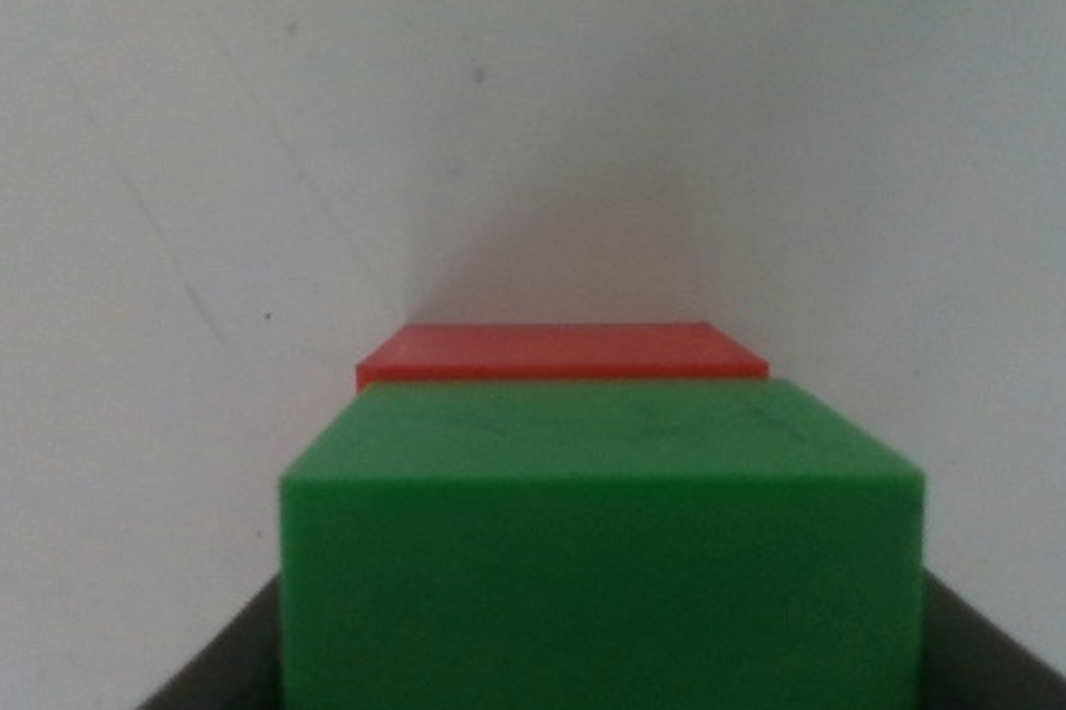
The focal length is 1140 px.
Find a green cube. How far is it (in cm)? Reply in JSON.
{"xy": [604, 562], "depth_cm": 9.2}
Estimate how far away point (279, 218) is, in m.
0.179
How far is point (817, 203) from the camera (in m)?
0.183
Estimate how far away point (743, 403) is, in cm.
13.2
